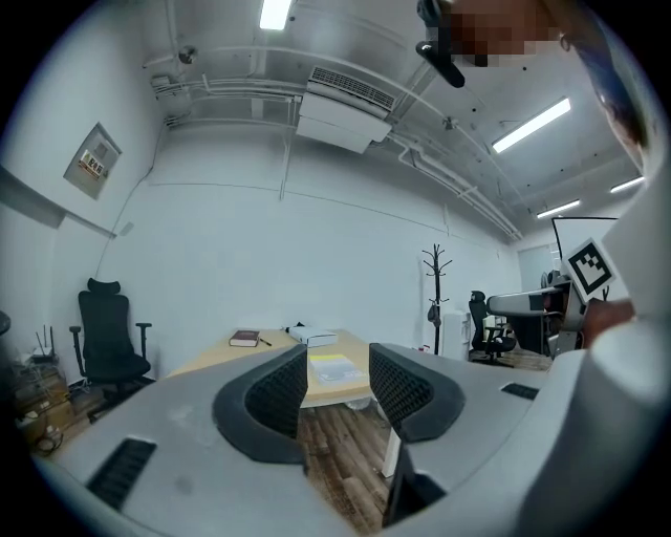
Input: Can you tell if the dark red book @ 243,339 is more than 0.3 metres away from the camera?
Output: Yes.
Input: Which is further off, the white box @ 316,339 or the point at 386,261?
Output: The point at 386,261.
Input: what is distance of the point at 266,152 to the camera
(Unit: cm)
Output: 150.4 centimetres.
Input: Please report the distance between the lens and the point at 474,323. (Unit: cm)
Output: 170.8 centimetres.
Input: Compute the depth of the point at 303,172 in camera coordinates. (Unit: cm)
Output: 162.7 centimetres.
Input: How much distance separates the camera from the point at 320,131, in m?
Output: 1.442 metres.
